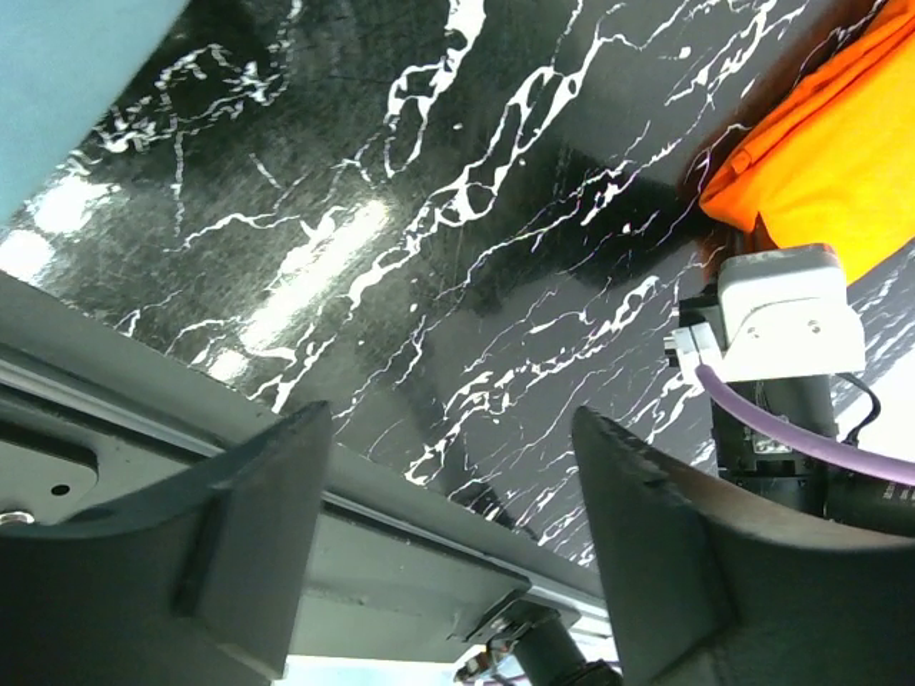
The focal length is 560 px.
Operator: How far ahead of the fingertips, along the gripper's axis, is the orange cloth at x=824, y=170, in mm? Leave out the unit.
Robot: 219
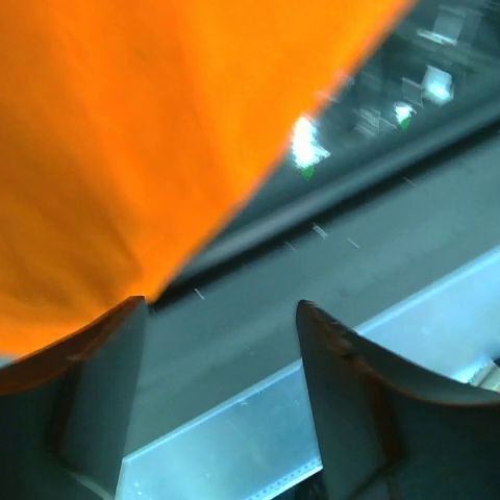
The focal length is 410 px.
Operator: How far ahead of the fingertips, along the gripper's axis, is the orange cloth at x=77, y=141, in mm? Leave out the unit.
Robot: 12
